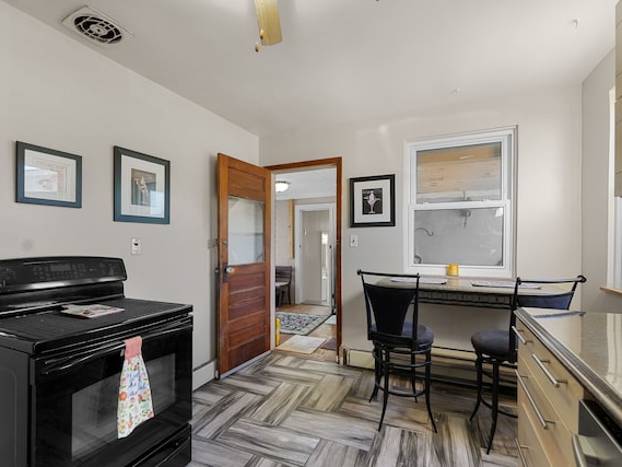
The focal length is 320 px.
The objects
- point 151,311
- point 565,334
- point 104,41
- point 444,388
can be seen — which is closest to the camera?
point 565,334

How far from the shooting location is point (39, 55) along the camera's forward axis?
1635 millimetres

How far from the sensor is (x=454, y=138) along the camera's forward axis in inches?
112

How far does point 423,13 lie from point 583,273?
7.08 ft

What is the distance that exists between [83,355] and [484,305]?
2404 mm

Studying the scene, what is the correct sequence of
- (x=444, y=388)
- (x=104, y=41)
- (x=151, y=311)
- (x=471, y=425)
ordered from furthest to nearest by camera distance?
(x=444, y=388), (x=471, y=425), (x=104, y=41), (x=151, y=311)

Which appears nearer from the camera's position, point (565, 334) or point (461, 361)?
point (565, 334)

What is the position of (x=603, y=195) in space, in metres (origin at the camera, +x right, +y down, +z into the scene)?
(1.88, -0.25, 2.12)

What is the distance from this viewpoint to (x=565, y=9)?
164 cm

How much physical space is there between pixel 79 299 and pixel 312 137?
2.47 meters

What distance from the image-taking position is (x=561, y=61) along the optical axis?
84.0 inches

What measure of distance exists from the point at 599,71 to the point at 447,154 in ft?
3.52

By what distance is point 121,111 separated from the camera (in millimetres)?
2058

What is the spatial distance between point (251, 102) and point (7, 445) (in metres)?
2.48

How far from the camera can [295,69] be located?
7.05 ft

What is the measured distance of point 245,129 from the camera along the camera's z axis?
10.8 ft

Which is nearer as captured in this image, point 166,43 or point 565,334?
point 565,334

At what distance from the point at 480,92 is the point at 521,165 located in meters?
0.67

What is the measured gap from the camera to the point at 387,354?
2.20 metres

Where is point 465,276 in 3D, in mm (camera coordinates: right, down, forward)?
(1324, 368, 2803)

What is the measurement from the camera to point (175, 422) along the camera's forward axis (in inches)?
62.4

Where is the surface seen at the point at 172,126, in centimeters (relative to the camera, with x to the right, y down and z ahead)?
(-108, -83, 245)

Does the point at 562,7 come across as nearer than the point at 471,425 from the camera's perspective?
Yes
